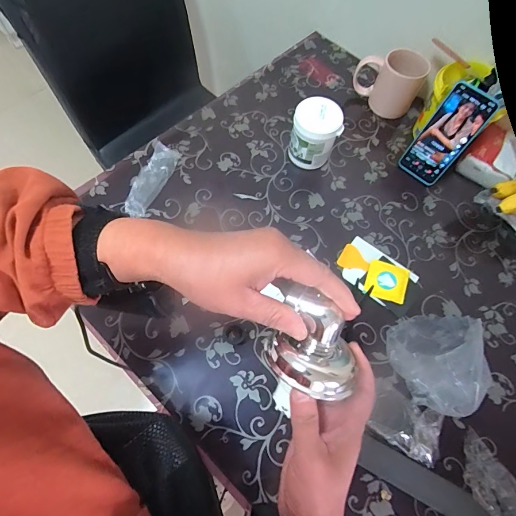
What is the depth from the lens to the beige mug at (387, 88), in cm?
71.1
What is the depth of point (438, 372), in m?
0.436
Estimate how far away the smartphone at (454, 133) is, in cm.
62.4
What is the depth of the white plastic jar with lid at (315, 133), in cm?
63.7
